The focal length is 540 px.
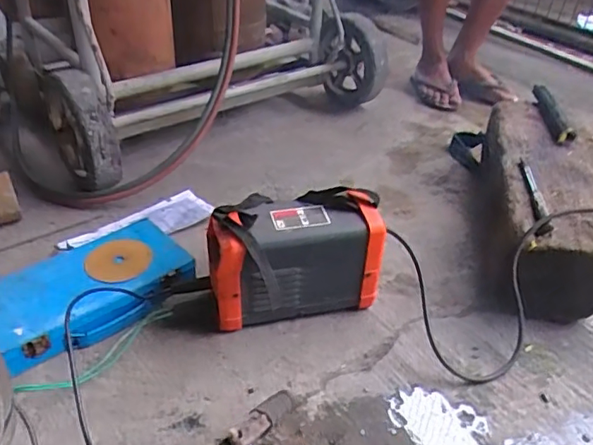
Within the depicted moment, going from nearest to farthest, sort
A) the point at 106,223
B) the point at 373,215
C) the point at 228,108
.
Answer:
the point at 373,215 → the point at 106,223 → the point at 228,108

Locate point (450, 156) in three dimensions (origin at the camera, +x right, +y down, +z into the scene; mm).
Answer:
(363, -156, 1274)

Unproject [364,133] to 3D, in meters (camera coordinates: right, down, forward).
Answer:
(0.173, -0.227, 1.369)

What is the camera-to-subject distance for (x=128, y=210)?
1035 mm

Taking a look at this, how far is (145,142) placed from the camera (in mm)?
1161

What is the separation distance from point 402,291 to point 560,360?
0.250 meters

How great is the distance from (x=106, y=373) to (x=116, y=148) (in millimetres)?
407

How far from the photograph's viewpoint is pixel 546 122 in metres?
1.070

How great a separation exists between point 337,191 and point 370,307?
190mm

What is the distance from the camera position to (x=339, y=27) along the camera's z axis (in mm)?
1407

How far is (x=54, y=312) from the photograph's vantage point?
0.734m

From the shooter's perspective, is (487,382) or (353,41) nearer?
(487,382)

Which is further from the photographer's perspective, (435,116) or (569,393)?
(435,116)

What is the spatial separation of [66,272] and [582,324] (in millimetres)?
798

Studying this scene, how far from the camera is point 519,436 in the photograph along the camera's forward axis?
2.247ft

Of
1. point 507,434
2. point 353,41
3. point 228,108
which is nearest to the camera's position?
point 507,434

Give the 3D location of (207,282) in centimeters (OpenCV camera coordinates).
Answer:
(-13.6, 9.1, 81.9)

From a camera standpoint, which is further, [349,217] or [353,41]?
[353,41]

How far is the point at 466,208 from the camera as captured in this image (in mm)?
1104

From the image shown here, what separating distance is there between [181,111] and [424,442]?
0.817m

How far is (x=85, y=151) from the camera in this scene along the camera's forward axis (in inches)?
38.60

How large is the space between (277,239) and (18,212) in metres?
0.506

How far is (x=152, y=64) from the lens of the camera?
3.551ft
